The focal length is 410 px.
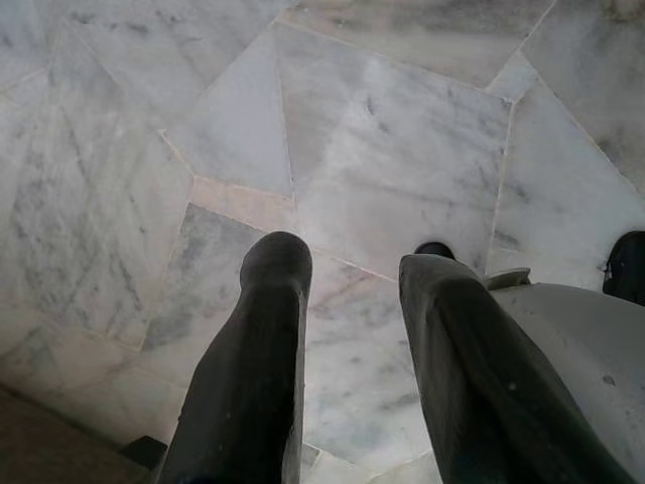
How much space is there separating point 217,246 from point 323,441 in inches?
14.25

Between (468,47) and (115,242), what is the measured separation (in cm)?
64.1

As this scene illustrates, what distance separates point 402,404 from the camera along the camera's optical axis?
0.65m

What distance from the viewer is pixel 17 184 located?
72.2 cm

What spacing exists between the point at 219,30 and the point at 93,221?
1.249 ft

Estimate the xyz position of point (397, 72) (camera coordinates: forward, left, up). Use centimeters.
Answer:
(61.0, -10.9, 25.2)

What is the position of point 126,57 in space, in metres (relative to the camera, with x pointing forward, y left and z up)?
(0.670, 0.323, 0.301)

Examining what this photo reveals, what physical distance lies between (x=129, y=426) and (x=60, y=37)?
2.232 ft

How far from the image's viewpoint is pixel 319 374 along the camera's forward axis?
2.176 feet

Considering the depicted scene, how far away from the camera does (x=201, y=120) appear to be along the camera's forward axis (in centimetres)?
65.9

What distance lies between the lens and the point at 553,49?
0.58 m

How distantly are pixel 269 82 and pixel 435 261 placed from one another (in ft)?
2.01

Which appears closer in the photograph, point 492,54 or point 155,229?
point 492,54

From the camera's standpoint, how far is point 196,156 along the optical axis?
26.20 inches

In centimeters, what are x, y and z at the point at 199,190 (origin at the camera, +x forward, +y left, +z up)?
(67.0, 20.3, 8.4)

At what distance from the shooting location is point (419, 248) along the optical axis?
0.62 metres

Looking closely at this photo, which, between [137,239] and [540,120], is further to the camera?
[137,239]

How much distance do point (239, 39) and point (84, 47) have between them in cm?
27.0

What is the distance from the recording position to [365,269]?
642 millimetres

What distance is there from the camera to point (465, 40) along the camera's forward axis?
59.4 cm
